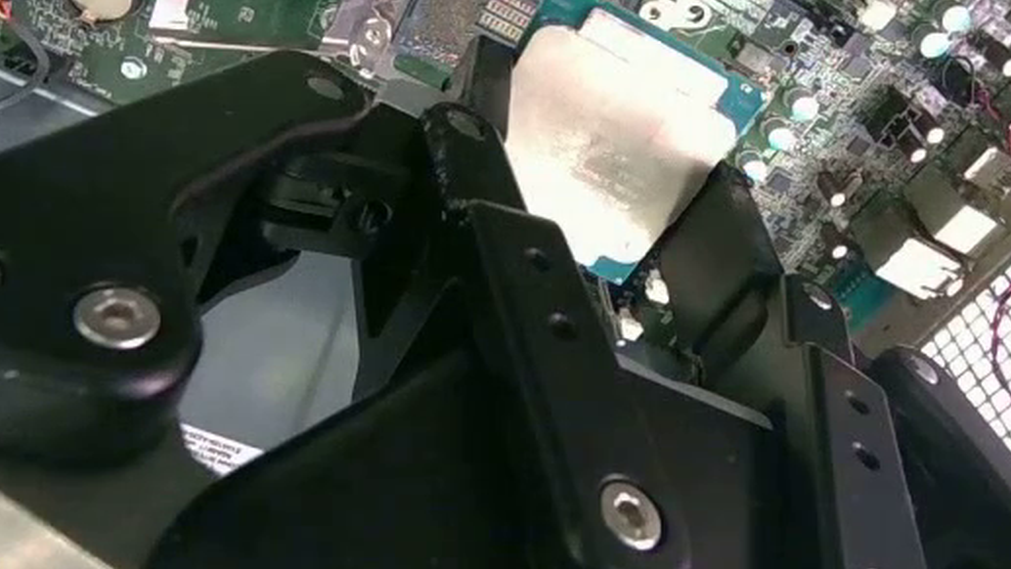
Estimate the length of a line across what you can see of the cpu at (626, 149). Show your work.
Real span ≈ 4.2 cm
Edge pixels: (511, 80), (697, 193)
Span in pixels = √((697 − 511)² + (193 − 80)²) = 218 px
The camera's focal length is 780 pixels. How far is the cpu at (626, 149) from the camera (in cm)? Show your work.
Distance from the camera = focal length × real span ÷ span in pixels = 780 × 4.2 ÷ 218 = 15.0 cm
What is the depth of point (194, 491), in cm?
6.0
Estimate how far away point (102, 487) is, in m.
0.057
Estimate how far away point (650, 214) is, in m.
0.152
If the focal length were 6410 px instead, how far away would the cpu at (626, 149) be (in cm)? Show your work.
Distance from the camera = focal length × real span ÷ span in pixels = 6410 × 4.2 ÷ 218 = 123.5 cm
